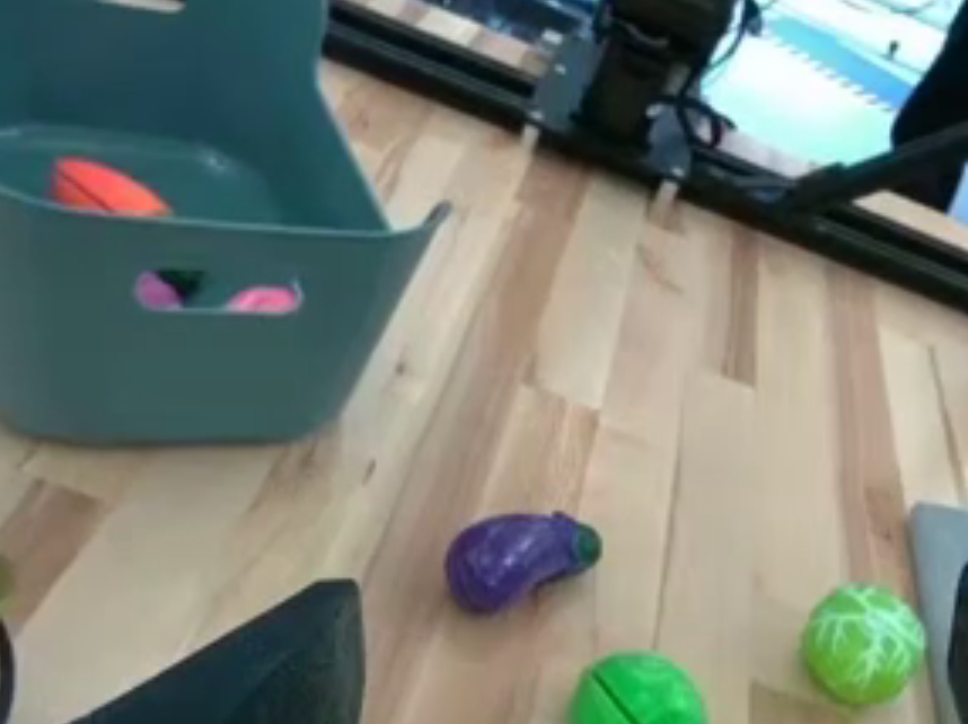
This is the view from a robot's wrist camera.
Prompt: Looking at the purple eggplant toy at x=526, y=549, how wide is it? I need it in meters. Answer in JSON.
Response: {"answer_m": 0.032}

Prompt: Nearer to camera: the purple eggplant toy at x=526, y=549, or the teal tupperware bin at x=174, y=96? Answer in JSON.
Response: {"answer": "purple eggplant toy"}

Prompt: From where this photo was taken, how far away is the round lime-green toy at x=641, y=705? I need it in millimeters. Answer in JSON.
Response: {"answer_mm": 376}

